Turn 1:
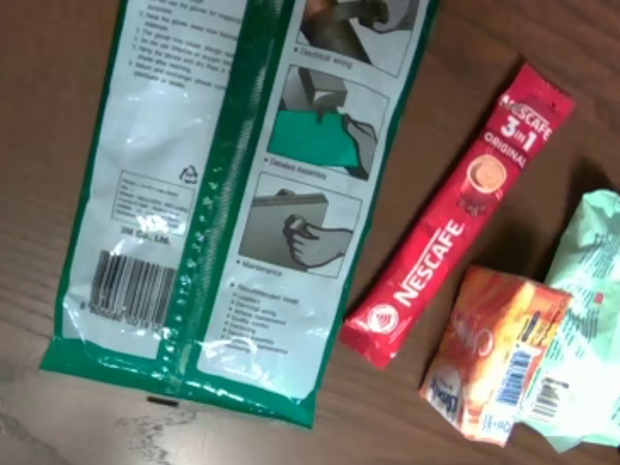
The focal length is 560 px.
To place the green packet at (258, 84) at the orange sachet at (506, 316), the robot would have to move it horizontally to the right in the image.
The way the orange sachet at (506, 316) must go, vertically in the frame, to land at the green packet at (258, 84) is up.
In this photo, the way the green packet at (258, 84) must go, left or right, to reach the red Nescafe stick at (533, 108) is right.
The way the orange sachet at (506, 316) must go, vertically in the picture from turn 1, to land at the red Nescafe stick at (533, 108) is up.
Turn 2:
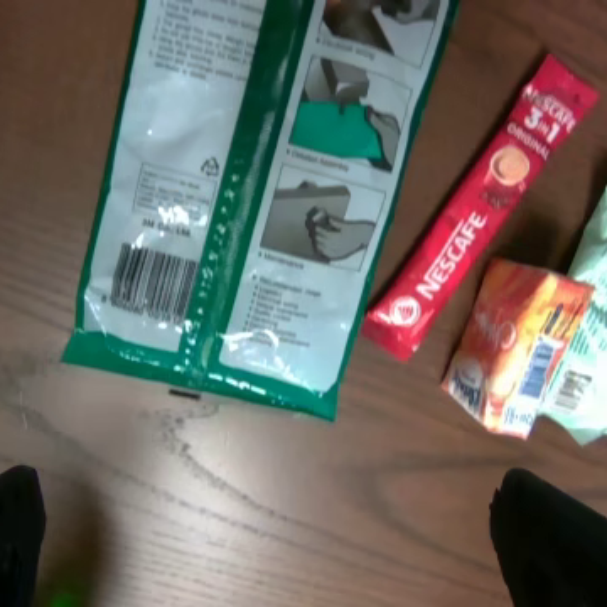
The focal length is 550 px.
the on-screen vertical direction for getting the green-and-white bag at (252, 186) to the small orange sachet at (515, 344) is down
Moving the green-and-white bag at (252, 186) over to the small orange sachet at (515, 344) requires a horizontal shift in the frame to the right.
